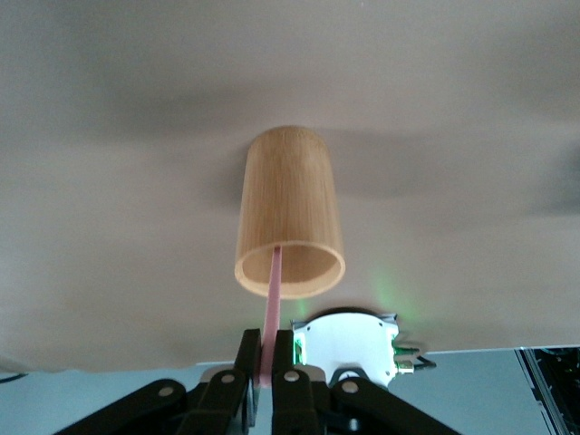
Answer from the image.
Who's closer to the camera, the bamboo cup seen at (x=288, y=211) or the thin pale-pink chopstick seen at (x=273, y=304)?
The thin pale-pink chopstick.
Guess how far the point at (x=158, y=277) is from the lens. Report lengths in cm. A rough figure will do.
Roughly 51 centimetres.
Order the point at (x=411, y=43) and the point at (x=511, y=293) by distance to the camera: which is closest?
The point at (x=411, y=43).
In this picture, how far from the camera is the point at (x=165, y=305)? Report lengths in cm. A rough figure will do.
Roughly 58 centimetres.
